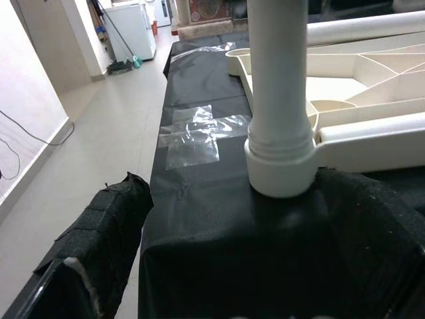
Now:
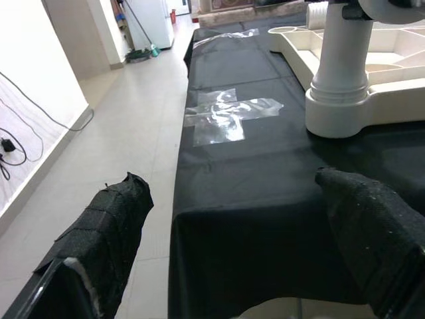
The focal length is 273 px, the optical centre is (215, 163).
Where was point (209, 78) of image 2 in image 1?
[185, 94]
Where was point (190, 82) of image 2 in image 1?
[166, 99]
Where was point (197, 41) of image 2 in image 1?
[175, 55]
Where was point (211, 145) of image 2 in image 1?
[184, 167]
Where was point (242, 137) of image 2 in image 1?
[217, 159]
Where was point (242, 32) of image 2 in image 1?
[219, 45]
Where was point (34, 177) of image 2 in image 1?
[11, 195]
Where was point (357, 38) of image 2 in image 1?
moved
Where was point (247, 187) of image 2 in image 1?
[220, 214]
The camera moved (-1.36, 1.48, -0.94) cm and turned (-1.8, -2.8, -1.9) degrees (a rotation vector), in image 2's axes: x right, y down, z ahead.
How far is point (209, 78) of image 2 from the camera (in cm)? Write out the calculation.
Same point in image 1: (185, 94)
Lens distortion: small
With the camera's turn undone = (185, 94) rotated by (1.8, 2.8, 1.9) degrees = (201, 84)
Shift in x = 201 − 209 = -8 px, too small to triangulate
Depth ≈ 48.0 cm
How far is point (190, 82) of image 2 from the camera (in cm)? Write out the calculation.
Same point in image 1: (166, 99)
Lens distortion: small
With the camera's turn undone = (166, 99) rotated by (1.8, 2.8, 1.9) degrees = (182, 89)
Shift in x = 182 − 190 = -8 px, too small to triangulate
Depth ≈ 47.8 cm
